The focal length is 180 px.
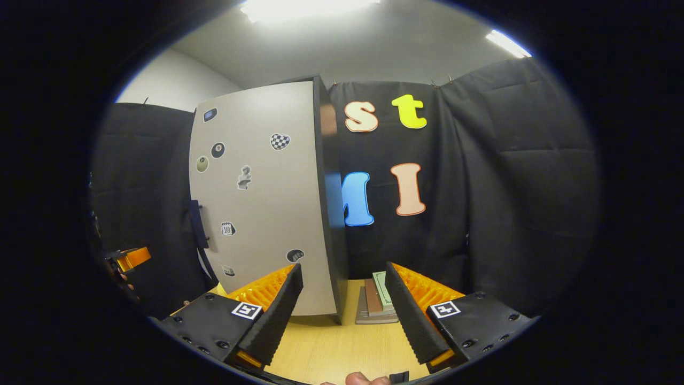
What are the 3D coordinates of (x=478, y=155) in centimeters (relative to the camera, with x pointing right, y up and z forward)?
(66.0, 22.8, 61.4)

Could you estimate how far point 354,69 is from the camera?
0.878 meters

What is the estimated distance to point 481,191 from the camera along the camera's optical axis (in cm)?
60.3

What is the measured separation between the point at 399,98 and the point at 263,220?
1049 mm

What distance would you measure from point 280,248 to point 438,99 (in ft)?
4.047

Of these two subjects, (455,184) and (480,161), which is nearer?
(480,161)

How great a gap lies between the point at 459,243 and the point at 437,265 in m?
0.208

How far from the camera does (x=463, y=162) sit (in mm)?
714

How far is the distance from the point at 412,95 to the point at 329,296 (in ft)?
4.070

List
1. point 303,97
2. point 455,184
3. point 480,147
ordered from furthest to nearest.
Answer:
point 455,184 → point 480,147 → point 303,97

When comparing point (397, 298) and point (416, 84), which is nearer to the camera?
point (397, 298)

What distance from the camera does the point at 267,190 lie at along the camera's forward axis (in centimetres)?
37.4

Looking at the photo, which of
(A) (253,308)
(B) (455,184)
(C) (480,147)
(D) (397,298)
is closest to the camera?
(A) (253,308)

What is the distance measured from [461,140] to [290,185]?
88.5 centimetres

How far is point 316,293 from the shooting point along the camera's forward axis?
1.346ft

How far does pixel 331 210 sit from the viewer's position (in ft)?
1.418

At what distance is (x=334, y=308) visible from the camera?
1.388 feet

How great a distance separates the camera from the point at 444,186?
31.66 inches

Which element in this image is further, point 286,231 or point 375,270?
point 375,270

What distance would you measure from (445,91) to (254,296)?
1288 millimetres

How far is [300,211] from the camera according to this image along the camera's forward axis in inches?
15.01

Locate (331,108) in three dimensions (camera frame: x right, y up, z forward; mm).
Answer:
(-43, 376, 565)

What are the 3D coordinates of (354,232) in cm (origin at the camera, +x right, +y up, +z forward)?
(5.7, -21.0, 86.3)
